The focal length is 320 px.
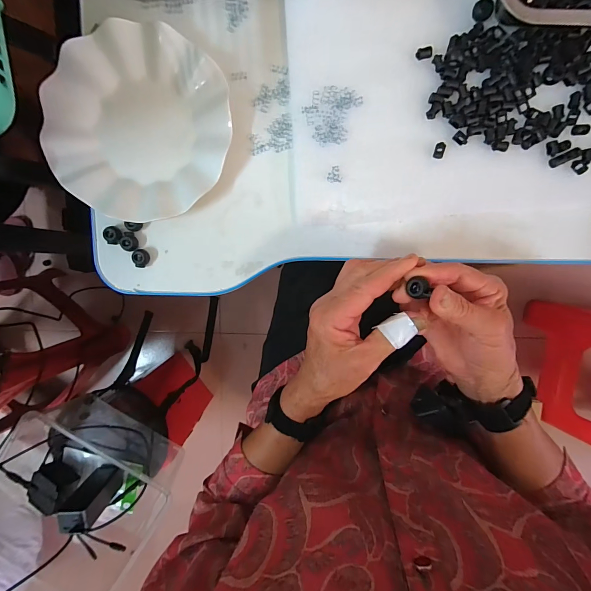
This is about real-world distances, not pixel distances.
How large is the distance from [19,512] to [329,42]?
59.01 inches

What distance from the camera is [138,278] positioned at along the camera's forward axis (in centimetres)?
35.8

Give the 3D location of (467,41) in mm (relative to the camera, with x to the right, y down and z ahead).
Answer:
(166, -245, 308)

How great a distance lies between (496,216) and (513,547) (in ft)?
0.971

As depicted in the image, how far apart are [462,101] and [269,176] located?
205mm

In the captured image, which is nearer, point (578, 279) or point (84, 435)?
point (84, 435)

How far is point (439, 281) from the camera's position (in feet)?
0.844

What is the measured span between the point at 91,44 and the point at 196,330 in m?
0.811

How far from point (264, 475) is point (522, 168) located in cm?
41.6

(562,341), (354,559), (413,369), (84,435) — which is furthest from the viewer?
(562,341)

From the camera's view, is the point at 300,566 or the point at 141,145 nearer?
the point at 300,566

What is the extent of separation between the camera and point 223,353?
1056 millimetres

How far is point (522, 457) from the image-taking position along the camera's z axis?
0.310m

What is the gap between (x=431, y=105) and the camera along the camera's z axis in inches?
12.50

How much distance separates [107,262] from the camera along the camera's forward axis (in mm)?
354

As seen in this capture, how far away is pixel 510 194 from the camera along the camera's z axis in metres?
0.338

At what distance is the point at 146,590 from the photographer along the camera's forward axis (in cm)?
27.3

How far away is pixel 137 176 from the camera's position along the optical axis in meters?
0.337

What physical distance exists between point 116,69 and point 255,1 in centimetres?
15.6

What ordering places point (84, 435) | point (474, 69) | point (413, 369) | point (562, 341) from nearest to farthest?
point (474, 69), point (413, 369), point (84, 435), point (562, 341)

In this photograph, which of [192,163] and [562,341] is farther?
[562,341]

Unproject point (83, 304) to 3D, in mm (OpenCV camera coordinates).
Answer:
(-730, 32, 1100)

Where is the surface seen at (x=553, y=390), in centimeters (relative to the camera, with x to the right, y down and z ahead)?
(72.8, 26.7, 90.0)
